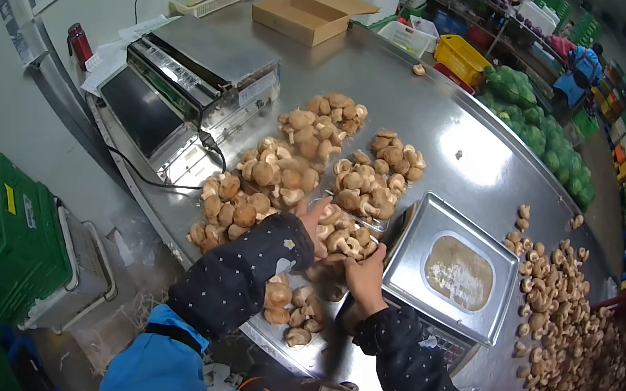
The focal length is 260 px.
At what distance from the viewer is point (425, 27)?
2372 mm

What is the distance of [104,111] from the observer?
0.670m

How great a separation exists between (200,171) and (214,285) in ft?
1.451

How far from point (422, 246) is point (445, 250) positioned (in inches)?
2.58

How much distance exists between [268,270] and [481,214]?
676 millimetres

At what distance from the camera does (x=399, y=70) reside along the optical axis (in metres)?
0.962

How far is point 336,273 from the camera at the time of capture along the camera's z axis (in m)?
0.508

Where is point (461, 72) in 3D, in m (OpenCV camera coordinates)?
(1.627, -1.304, 2.256)

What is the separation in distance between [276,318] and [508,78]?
8.198 feet

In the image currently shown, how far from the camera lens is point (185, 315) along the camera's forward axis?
268 millimetres

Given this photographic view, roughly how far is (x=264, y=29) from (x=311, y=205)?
932mm

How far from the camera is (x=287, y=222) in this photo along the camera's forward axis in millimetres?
376

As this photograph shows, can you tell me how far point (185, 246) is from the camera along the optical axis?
0.547 metres

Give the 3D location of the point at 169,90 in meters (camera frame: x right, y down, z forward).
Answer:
(-0.391, -0.277, 0.584)

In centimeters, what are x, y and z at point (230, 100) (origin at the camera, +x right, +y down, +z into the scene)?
(-20.4, -23.3, 59.0)

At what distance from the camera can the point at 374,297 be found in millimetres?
370

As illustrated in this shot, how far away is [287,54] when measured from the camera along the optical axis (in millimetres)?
1007

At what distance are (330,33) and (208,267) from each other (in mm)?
990
